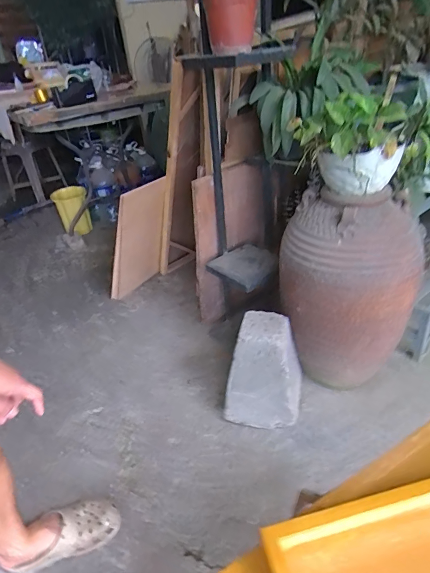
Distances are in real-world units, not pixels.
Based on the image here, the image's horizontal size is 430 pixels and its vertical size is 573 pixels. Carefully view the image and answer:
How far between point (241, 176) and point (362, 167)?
530 millimetres

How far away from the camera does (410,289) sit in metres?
0.949

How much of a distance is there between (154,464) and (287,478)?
0.361m

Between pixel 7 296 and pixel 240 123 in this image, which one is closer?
pixel 240 123

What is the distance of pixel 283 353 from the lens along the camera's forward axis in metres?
0.981

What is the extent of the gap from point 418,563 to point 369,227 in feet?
2.102

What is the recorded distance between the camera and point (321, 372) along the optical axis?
112.4 cm

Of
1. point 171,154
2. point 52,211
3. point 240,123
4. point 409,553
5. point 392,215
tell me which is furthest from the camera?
point 52,211

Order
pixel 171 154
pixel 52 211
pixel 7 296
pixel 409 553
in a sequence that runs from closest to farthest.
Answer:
pixel 409 553 → pixel 171 154 → pixel 7 296 → pixel 52 211

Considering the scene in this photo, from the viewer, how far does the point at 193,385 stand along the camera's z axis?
1.250m

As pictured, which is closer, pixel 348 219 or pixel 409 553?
pixel 409 553

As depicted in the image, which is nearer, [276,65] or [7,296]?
[276,65]

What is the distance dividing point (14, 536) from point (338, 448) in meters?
0.790

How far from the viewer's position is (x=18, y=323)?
161.3 cm

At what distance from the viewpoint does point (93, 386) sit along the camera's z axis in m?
1.285

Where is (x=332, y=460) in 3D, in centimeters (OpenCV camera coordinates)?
(31.1, 46.0, 100.7)

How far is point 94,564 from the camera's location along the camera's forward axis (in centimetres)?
86.0

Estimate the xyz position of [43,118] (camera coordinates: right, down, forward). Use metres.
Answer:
(-0.770, -0.753, 1.641)

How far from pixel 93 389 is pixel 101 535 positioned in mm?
481

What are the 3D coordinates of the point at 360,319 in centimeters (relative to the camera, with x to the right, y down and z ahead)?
(35.6, 8.0, 92.0)

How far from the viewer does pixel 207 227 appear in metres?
1.260

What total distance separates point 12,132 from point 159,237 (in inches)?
39.75

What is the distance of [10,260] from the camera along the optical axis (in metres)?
2.082
